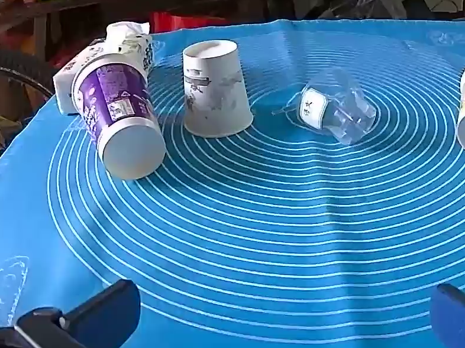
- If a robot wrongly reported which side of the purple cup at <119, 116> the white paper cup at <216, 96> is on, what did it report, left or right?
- left
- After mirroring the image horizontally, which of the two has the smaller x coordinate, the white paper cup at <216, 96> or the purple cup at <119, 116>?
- the white paper cup
